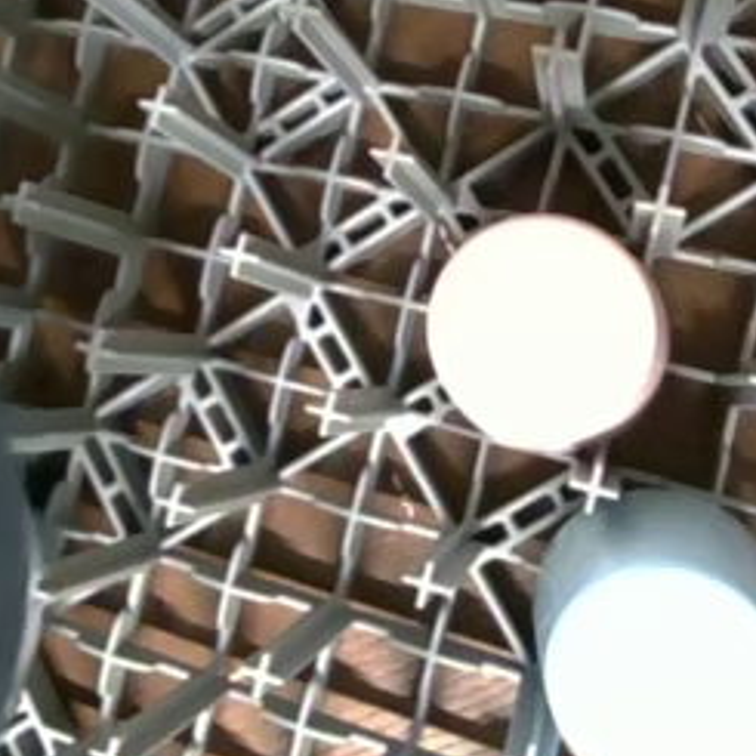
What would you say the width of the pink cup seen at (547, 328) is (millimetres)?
62 millimetres.
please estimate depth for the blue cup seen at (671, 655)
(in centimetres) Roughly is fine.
24 centimetres.
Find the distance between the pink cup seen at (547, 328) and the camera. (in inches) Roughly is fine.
10 inches.
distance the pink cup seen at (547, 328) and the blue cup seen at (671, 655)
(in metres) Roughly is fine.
0.08 metres.
